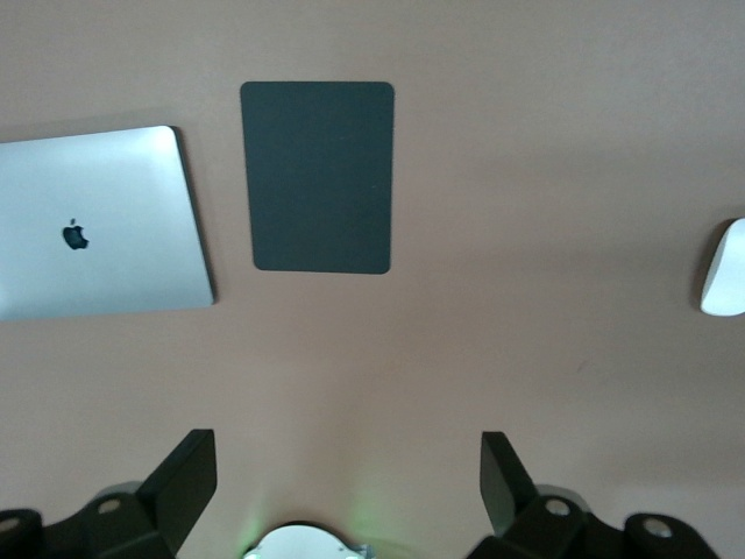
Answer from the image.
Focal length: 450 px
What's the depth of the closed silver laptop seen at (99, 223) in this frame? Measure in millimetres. around 525 millimetres
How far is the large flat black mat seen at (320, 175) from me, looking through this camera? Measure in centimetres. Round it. around 50 centimetres
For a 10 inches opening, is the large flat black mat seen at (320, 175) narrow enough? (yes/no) yes
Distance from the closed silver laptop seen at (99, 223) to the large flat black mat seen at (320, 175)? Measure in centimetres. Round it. around 27 centimetres
